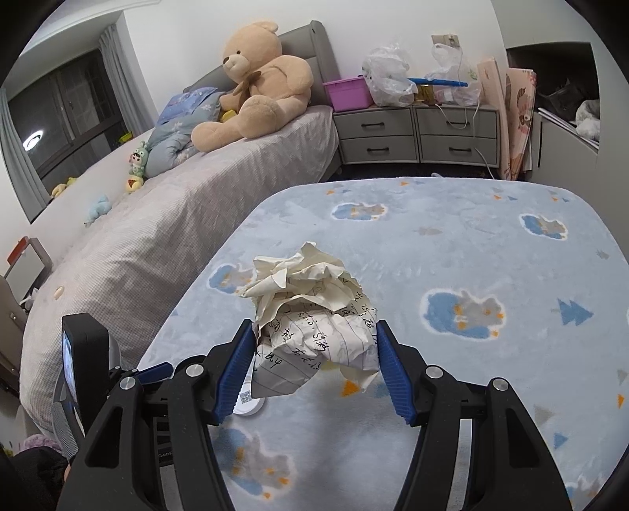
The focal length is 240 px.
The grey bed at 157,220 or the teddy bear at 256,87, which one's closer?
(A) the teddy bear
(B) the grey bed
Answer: (B)
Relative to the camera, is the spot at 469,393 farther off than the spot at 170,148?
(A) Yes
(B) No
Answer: (B)
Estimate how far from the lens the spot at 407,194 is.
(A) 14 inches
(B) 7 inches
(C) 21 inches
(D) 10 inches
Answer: (A)
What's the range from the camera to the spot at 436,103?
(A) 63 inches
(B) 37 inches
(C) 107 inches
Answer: (B)
